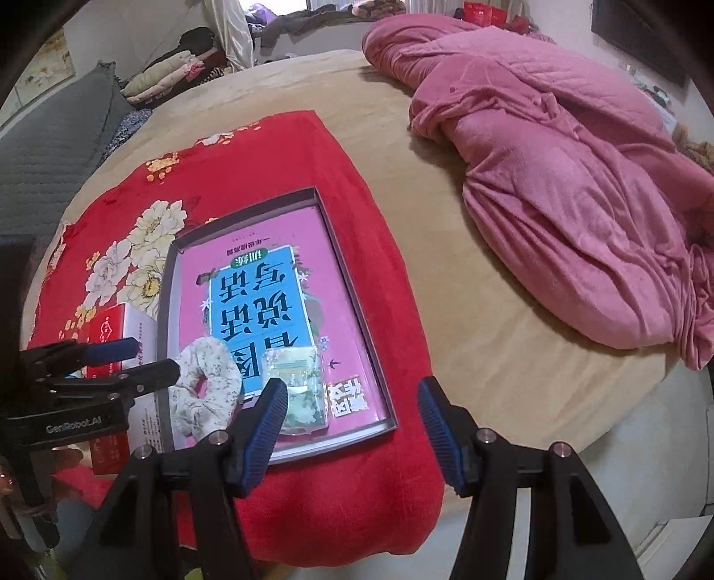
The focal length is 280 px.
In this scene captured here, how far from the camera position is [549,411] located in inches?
8.69

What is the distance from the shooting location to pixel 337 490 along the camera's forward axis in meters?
0.20

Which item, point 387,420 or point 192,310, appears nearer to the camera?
point 387,420

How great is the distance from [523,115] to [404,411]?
0.39 meters

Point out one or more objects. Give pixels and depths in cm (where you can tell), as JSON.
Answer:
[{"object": "packet", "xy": [301, 388], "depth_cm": 22.0}, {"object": "crumpled pink quilt", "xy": [580, 200]}, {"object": "box", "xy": [357, 312], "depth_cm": 26.4}, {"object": "scrunchie", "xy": [205, 384]}]

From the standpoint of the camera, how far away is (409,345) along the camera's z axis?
250 mm

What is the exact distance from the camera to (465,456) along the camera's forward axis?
0.07 meters

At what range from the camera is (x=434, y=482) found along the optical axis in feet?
0.65

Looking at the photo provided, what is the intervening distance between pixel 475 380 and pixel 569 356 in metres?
0.13

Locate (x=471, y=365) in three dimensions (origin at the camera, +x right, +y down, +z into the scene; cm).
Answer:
(11.6, 5.3, 25.1)

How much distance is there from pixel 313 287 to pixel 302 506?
221 millimetres

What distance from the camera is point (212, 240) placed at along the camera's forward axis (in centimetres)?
34.2

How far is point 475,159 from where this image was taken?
29.5cm

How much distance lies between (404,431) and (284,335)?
0.15 metres

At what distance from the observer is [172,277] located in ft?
1.02

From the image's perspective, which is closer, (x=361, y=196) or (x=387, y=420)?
(x=387, y=420)

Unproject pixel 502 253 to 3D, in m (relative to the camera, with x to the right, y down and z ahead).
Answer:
(0.173, -0.068, 0.281)

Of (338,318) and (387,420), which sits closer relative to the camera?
(387,420)
